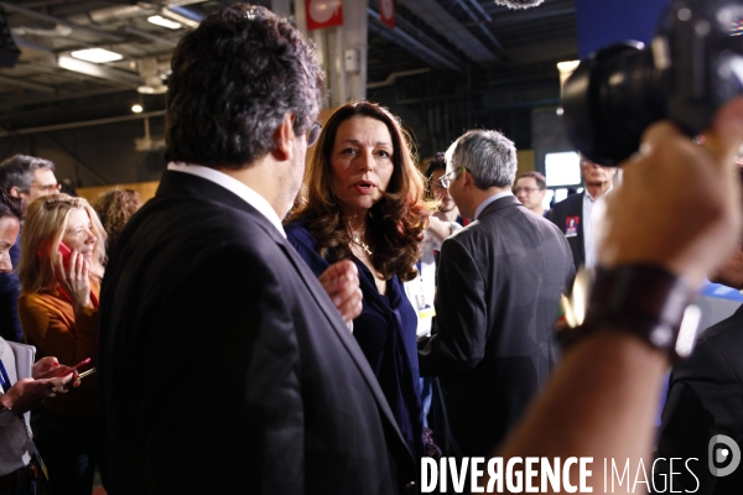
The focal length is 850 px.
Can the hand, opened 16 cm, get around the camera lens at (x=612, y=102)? yes
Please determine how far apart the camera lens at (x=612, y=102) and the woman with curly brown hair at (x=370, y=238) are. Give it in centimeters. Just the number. 85.2
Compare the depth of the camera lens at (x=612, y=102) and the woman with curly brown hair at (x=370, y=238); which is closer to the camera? camera lens
